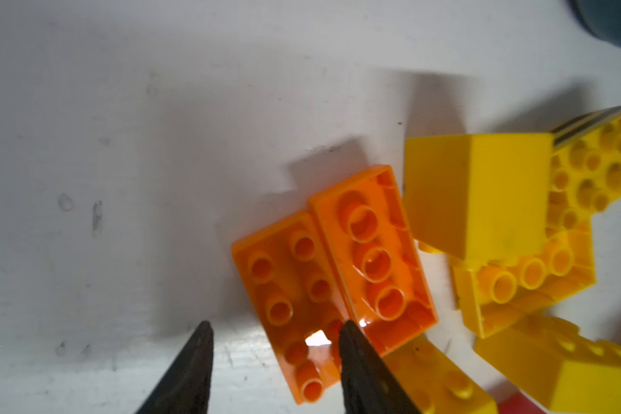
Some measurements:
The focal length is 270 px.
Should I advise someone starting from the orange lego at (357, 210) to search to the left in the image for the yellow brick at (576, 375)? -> No.
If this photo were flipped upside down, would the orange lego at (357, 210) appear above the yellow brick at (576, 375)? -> No.
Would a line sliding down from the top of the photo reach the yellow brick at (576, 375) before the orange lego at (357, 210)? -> No.
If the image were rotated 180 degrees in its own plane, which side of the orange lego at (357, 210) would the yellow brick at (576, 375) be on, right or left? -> Left.
